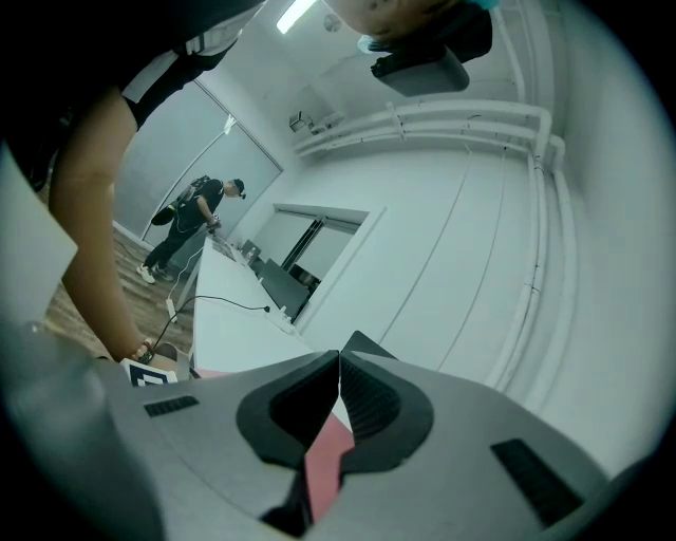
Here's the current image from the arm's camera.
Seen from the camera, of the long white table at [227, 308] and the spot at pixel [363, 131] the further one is the spot at pixel [363, 131].
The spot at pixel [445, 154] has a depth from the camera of 1.2 meters.
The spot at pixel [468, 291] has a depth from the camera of 0.7 meters.
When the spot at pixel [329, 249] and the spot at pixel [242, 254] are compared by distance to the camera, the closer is the spot at pixel [329, 249].
